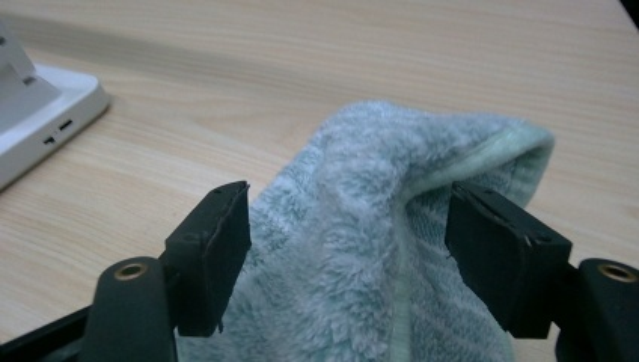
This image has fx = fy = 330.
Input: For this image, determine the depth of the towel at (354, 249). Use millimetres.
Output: 91 millimetres
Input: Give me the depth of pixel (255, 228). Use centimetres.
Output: 13.0 centimetres
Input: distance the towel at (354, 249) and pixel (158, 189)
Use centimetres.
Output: 12.5 centimetres
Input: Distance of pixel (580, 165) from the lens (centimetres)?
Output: 18.4 centimetres
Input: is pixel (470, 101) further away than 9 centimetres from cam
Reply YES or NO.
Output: YES
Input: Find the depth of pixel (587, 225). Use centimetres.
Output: 15.8 centimetres
